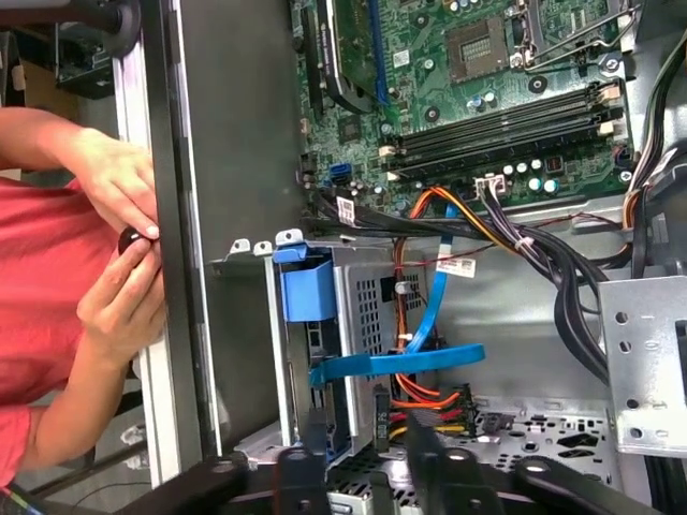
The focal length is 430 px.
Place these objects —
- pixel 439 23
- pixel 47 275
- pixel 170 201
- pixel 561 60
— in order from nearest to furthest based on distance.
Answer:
1. pixel 170 201
2. pixel 561 60
3. pixel 439 23
4. pixel 47 275

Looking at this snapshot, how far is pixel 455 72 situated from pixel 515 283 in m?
0.165

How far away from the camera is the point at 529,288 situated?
1.026ft

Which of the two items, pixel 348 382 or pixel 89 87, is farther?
pixel 89 87

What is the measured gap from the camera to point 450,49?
12.57 inches

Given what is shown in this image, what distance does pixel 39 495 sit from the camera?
3.505 feet

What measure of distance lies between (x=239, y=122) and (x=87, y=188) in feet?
0.925

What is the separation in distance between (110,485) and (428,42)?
1997 mm

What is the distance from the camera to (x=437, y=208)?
0.317 m

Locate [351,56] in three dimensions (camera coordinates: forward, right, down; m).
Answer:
(0.303, 0.008, -0.147)

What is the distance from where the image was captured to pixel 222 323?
0.861 feet

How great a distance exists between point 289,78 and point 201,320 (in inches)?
9.59

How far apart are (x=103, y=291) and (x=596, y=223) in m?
0.447

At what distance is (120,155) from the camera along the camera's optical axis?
1.595 ft

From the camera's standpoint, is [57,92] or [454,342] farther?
[57,92]

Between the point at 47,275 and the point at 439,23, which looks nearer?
the point at 439,23

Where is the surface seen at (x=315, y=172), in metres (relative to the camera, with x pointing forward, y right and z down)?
(0.379, -0.023, -0.080)

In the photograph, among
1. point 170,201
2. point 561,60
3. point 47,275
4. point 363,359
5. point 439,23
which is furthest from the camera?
point 47,275

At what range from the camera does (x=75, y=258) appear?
2.122 feet

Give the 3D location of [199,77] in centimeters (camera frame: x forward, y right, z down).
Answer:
(26.0, -8.7, -11.4)

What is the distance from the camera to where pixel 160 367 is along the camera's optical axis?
0.521 m

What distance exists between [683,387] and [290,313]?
0.538ft

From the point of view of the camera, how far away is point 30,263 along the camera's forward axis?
1.973 feet
